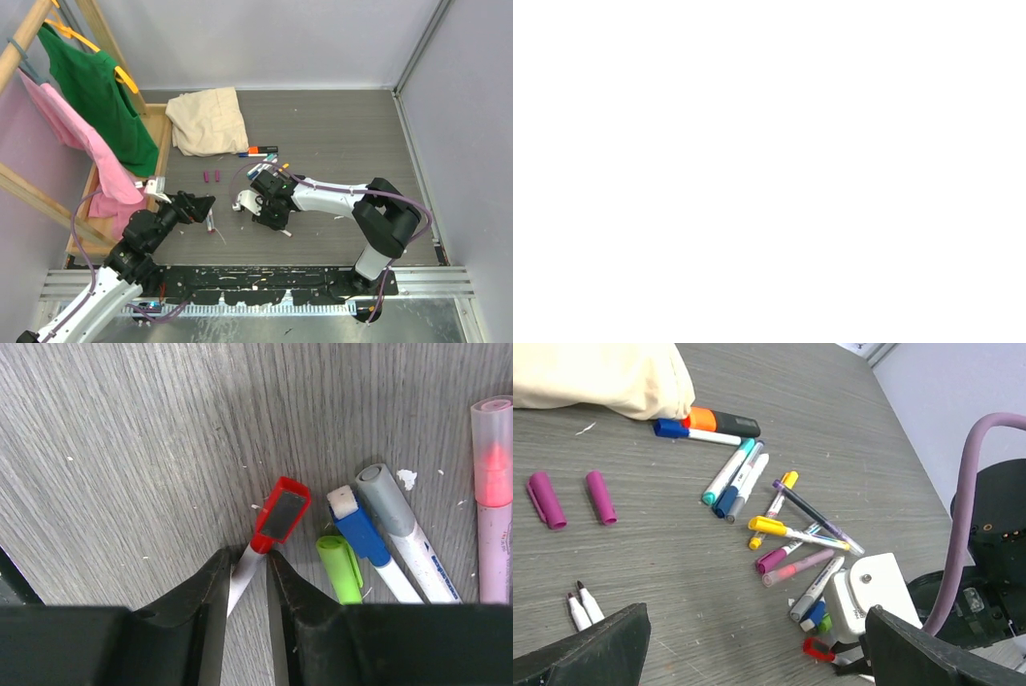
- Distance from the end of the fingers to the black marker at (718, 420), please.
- 12.4in
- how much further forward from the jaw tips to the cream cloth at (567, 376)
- 8.5in
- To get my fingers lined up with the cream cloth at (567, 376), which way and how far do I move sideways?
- left: 5.8in
